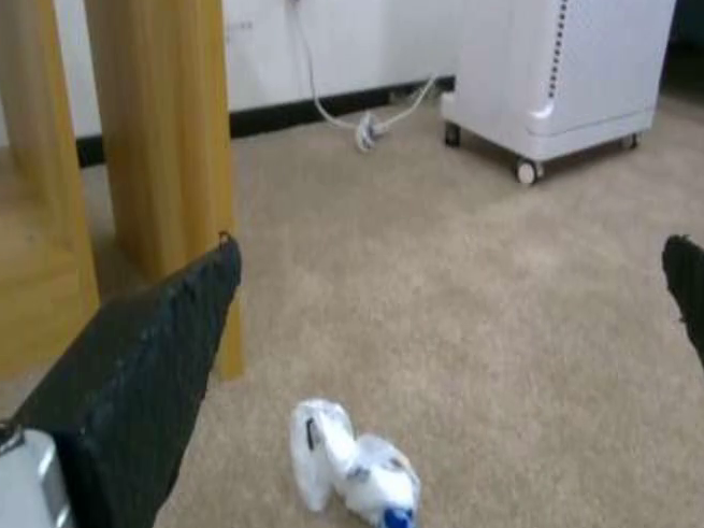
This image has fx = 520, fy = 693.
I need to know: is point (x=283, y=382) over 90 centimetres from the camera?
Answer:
No
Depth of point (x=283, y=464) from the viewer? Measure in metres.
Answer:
Close to 0.546 metres.
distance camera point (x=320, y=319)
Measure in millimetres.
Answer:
Somewhere near 742 millimetres.
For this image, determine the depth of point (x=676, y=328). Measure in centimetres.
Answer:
Looks like 72.7 centimetres.
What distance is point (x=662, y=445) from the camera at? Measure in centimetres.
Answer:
55.3 centimetres, roughly.
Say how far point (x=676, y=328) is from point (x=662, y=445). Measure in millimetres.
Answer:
Looks like 234 millimetres.
